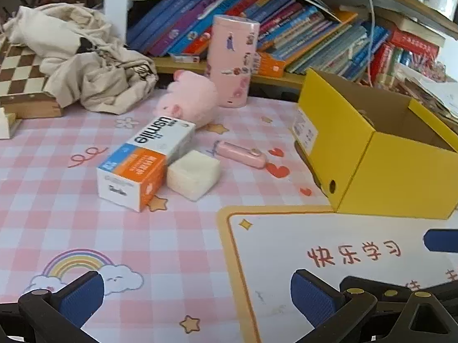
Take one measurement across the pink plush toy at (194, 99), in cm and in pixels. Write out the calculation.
Physical span ≈ 7.5 cm
Edge pixels: (167, 91), (217, 107)
Apparent span = √((217 − 167)² + (107 − 91)²) = 52 px
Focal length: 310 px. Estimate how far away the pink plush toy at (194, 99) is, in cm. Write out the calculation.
Distance from the camera = focal length × physical span / apparent span = 310 × 7.5 / 52 = 44.7 cm
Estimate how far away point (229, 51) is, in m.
0.474
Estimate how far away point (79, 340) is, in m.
0.067
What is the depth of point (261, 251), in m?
0.296
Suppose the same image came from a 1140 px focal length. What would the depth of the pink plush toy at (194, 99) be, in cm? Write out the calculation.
Distance from the camera = focal length × physical span / apparent span = 1140 × 7.5 / 52 = 164.4 cm
